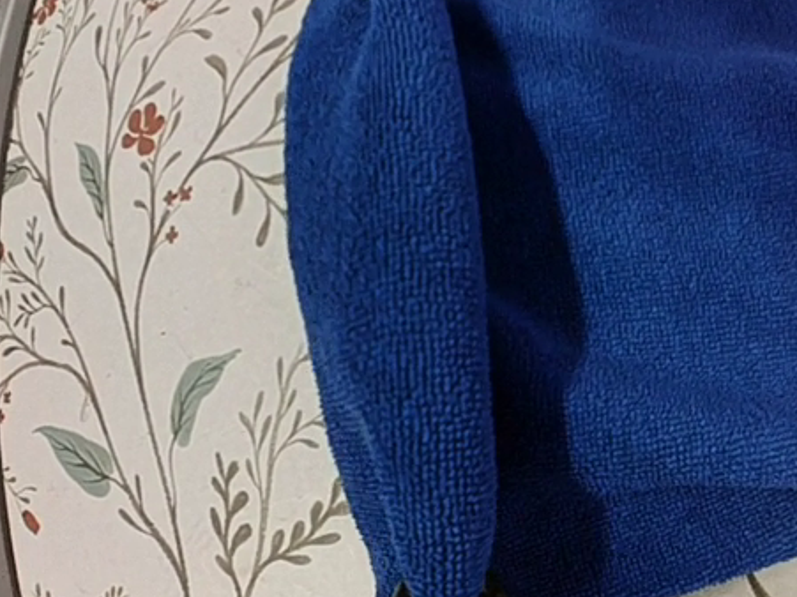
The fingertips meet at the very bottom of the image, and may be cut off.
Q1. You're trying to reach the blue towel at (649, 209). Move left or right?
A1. right

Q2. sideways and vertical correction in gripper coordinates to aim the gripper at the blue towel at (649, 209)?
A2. right: 3.9 centimeters and up: 5.3 centimeters

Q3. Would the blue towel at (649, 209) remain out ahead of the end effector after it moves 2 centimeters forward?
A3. yes

